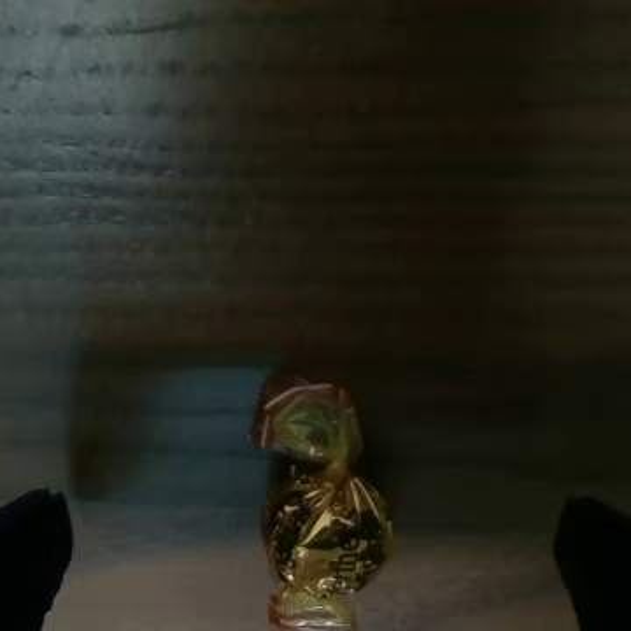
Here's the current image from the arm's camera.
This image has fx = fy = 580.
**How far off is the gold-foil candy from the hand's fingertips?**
Approximately 0.7 cm.

